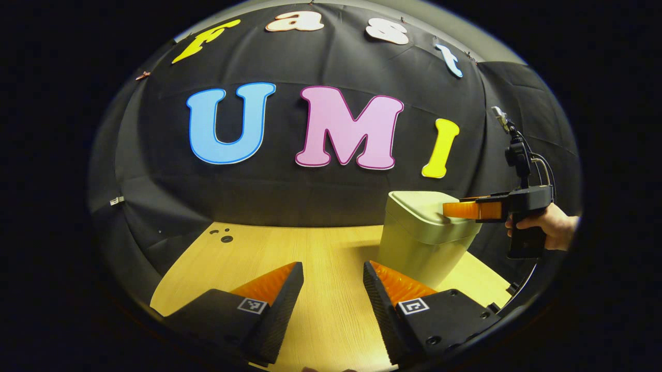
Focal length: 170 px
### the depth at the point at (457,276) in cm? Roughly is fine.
36 centimeters

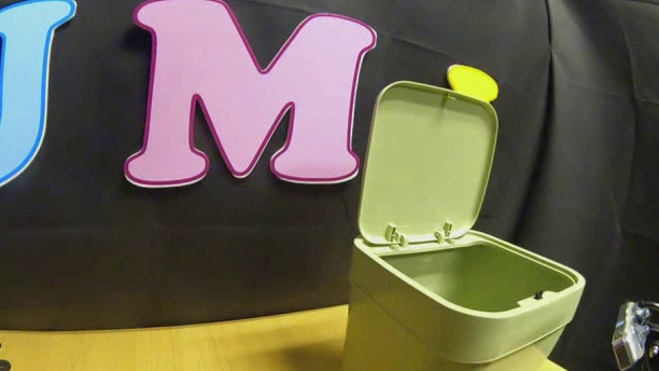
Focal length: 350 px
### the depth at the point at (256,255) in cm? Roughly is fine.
53 centimeters

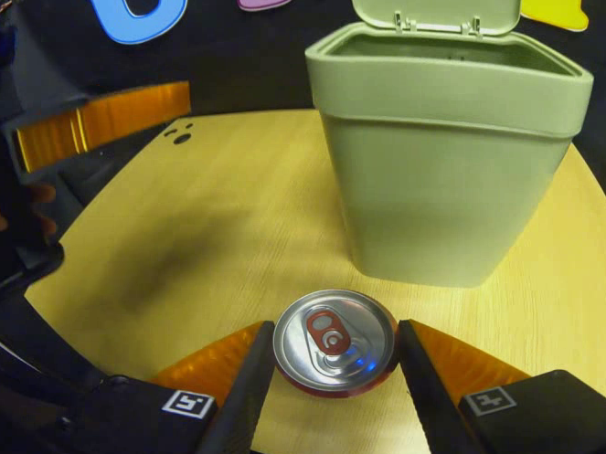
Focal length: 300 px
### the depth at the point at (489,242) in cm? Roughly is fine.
22 centimeters

